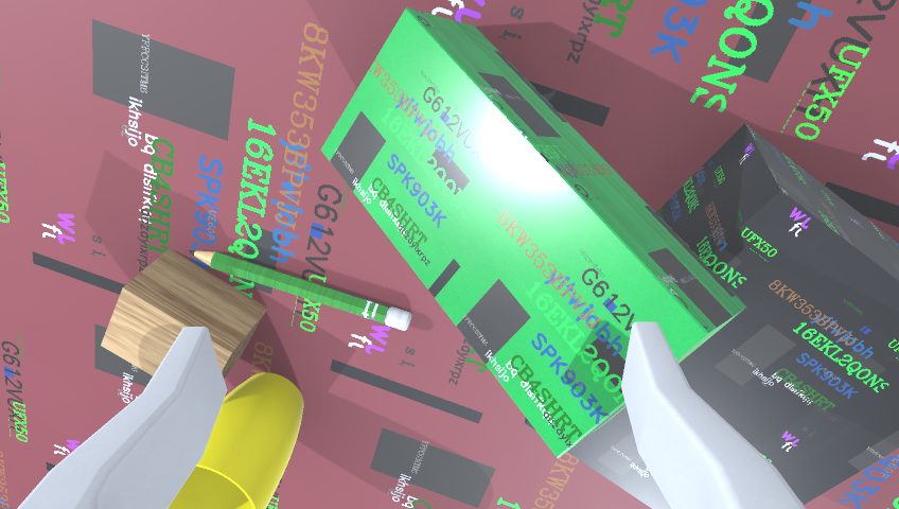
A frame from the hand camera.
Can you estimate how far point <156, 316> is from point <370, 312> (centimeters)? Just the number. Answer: 9.4
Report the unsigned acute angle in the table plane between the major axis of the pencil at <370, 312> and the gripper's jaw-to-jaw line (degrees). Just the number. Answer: 15
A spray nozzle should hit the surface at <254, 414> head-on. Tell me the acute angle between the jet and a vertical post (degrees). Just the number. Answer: 85
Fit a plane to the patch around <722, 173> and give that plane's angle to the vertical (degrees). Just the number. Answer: 0
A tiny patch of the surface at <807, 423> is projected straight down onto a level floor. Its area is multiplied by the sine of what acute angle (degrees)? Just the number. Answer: 90
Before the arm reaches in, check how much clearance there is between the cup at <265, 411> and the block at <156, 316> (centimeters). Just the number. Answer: 0.5
